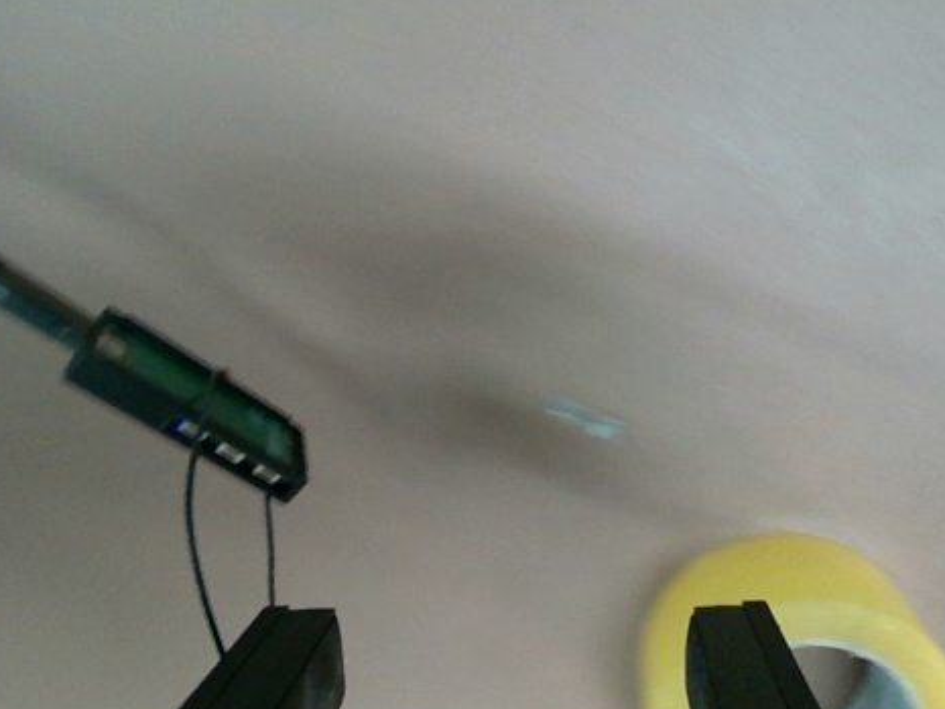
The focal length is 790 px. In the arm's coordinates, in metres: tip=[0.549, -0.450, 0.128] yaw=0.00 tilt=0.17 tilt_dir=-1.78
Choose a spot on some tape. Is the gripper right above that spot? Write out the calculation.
Tape: pixel (832, 600)
Going straight down, the gripper lands at: (549, 426)
Gap right in the image: about 0.094 m
Gap up in the image: about -0.046 m
Image right, in the arm's axes = (cos(yaw), sin(yaw)) = (cos(0.00), sin(0.00)) = (1.000, 0.000)
Image up, in the arm's axes = (-sin(yaw), cos(yaw)) = (0.000, 1.000)
Move = gap right * image right + gap up * image up = 0.094 * (1.000, 0.000) + (-0.046) * (0.000, 1.000) = (0.094, -0.046) m
New position = tip + move = (0.549, -0.450) + (0.094, -0.046) = (0.643, -0.496) m
Distance to move = sqrt(0.094^2 + (-0.046)^2) = 0.105 m
Lined up (within 0.02 m)? 0.105 >= 0.02, so no
